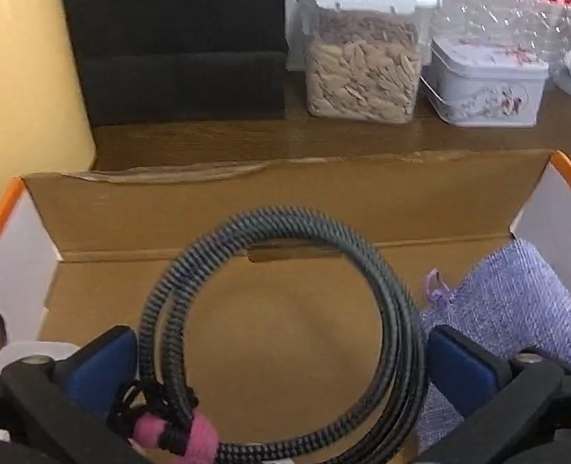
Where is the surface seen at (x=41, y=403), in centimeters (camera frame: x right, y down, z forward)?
(-4.3, 3.1, 7.8)

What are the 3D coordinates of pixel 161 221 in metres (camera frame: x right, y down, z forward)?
(-0.074, -0.006, 0.295)

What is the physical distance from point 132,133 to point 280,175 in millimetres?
222

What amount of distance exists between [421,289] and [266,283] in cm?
9.2

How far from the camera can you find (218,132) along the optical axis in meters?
0.439

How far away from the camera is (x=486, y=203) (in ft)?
0.992

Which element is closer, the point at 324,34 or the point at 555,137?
the point at 324,34

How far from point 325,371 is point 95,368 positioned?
0.155 m

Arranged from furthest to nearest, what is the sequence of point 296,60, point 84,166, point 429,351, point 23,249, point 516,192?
1. point 296,60
2. point 84,166
3. point 516,192
4. point 23,249
5. point 429,351

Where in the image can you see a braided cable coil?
(286, 330)

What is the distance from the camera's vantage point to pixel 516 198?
30.1 centimetres

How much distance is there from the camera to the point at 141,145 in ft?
1.400

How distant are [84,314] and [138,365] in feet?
0.507

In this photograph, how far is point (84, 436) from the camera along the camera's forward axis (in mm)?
70

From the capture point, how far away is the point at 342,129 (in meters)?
0.436

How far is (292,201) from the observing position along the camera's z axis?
291mm

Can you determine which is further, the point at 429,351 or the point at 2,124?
the point at 2,124

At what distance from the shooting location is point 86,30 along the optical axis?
0.397 metres
